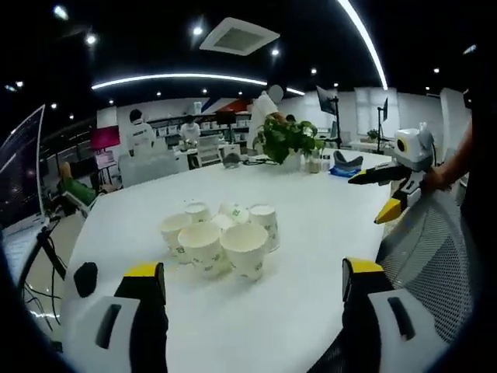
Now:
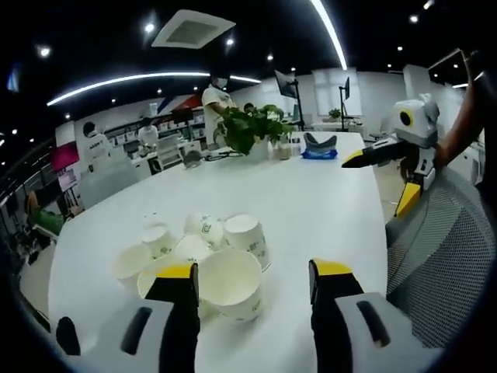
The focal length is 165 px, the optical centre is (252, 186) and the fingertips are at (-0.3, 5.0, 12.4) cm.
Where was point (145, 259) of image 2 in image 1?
[187, 223]
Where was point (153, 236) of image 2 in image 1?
[194, 210]
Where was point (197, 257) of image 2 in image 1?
[225, 228]
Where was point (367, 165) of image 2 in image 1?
[369, 182]
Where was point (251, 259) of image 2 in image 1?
[261, 230]
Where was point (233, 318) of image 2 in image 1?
[240, 273]
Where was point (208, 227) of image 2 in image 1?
[237, 212]
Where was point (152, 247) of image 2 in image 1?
[193, 216]
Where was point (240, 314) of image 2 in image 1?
[246, 270]
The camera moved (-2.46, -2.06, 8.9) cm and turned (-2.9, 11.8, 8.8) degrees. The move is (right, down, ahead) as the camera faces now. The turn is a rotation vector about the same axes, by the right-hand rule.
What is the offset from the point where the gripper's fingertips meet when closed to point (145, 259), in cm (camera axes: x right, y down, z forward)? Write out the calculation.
Match in image 1: (187, 223)
Lens distortion: too large to triangulate
Depth by eye: about 16.9 cm
Right of the camera: about -14.2 cm
Down from the camera: about 9.7 cm
Offset = (right, down, depth) - fingertips = (-14.2, 9.7, 16.9) - (-0.3, 5.0, 12.4) = (-13.9, 4.7, 4.5) cm
Would closing now pinch that exact spot? no
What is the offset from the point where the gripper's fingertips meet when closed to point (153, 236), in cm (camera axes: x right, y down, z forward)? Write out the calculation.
Match in image 1: (194, 210)
Lens distortion: too large to triangulate
Depth by eye: about 21.4 cm
Right of the camera: about -15.5 cm
Down from the camera: about 7.9 cm
Offset = (right, down, depth) - fingertips = (-15.5, 7.9, 21.4) - (-0.3, 5.0, 12.4) = (-15.2, 2.9, 9.0) cm
Would closing now pinch that exact spot? no
